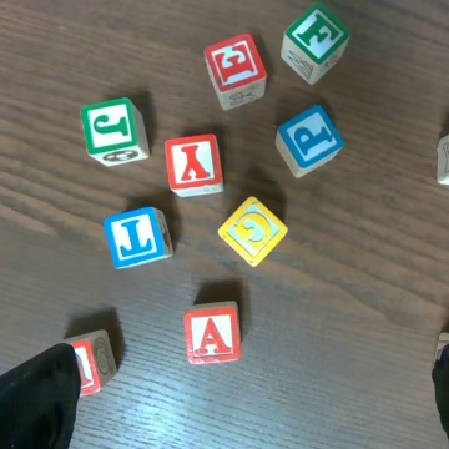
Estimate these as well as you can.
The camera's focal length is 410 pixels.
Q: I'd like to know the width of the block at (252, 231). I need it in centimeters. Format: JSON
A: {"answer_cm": 3.0}
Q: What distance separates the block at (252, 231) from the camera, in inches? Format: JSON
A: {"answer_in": 9.2}
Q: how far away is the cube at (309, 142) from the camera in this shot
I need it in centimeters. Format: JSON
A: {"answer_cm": 23.7}
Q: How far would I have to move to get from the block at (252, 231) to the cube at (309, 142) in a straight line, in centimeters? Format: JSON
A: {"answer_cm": 6.2}
